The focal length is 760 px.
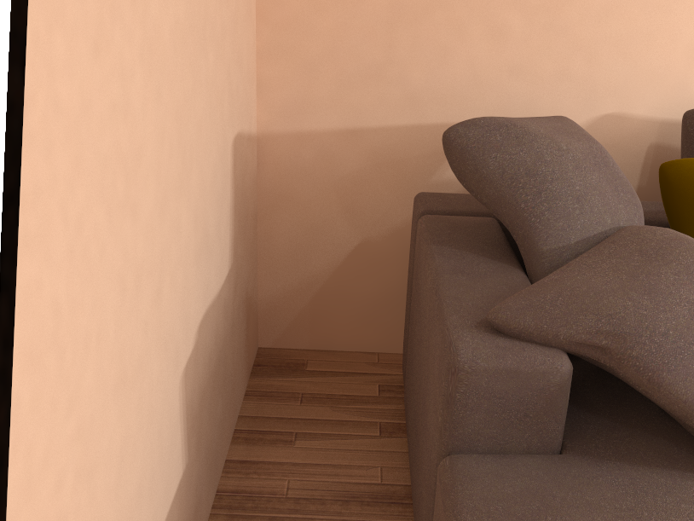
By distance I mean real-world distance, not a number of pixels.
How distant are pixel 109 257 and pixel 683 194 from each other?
5.70 ft

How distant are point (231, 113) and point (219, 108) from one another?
19 cm

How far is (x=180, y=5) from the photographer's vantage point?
62.2 inches

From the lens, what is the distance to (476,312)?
1.72 meters

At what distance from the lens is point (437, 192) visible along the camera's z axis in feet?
9.46

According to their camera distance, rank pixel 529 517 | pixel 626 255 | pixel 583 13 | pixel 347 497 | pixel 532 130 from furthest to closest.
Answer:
pixel 583 13 > pixel 347 497 > pixel 532 130 > pixel 626 255 > pixel 529 517

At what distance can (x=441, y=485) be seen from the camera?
1.53m

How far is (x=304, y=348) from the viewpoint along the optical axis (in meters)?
3.14

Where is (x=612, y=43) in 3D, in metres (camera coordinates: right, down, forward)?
(0.94, -0.77, 2.67)

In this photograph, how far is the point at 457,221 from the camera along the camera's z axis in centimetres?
235

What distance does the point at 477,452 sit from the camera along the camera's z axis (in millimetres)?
1587

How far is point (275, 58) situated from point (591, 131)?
1184 millimetres

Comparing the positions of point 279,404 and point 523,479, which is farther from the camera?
point 279,404

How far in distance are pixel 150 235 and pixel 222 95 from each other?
0.80 meters

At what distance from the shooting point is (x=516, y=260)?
205 centimetres

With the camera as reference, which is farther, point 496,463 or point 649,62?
point 649,62

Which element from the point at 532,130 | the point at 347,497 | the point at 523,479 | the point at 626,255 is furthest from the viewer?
the point at 347,497

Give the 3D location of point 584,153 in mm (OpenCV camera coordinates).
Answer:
(663, -298, 2115)

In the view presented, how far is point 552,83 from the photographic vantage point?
2.73 metres

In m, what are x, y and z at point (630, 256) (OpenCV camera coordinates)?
(0.67, -0.01, 1.79)

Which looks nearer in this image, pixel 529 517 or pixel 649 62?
pixel 529 517

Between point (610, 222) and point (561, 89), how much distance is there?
873 mm

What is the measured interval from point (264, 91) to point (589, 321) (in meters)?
1.63
